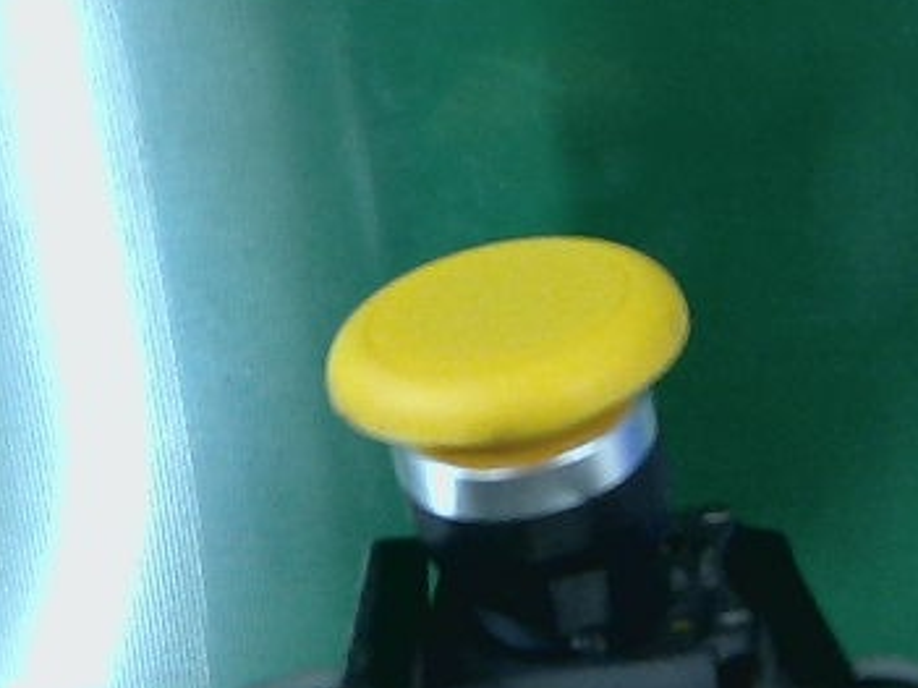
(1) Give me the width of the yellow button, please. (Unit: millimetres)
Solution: 42 mm.
